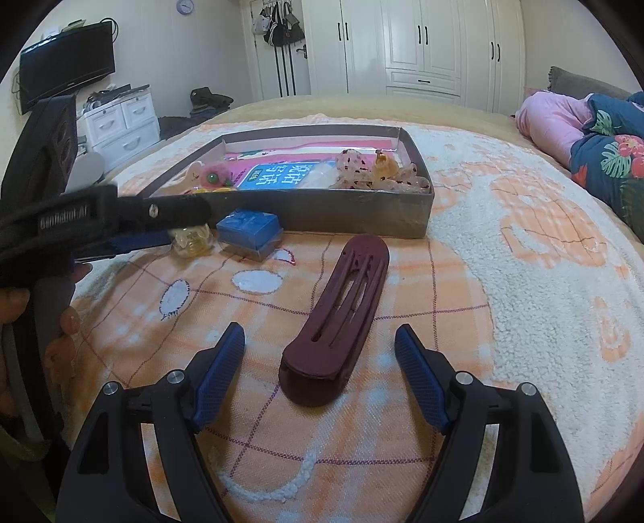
[request] Looking at the picture, what's the actual width of the dark red barrette seen at (338, 322), in centimeters? Round it. Write numbers in words.
[reply] three centimetres
[request] How far is the dark red barrette seen at (338, 322) located from the blanket seen at (523, 282), in centimeters? Round it. Write numbers in words.
[reply] fourteen centimetres
